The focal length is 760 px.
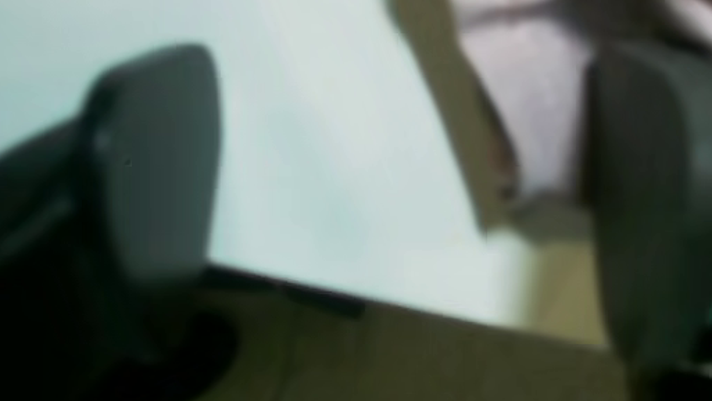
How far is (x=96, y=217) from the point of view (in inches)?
2.95

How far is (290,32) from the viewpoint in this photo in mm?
118

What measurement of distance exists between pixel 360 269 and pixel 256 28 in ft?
0.139

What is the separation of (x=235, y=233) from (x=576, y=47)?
6.3 centimetres

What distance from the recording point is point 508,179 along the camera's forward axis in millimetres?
118

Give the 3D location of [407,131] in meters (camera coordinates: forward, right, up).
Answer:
(0.120, 0.008, 0.011)

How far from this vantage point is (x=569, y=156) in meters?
0.115

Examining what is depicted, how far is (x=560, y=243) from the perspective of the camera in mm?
120

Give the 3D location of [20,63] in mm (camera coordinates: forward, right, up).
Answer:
(125, -54, 22)

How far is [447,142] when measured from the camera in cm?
11.9

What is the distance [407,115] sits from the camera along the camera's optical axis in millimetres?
119

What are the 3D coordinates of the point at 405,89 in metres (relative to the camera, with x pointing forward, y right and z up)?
(0.118, 0.008, 0.018)

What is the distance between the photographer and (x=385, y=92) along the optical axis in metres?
0.119

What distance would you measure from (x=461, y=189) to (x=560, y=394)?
2.670ft

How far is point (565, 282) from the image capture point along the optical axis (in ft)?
0.399
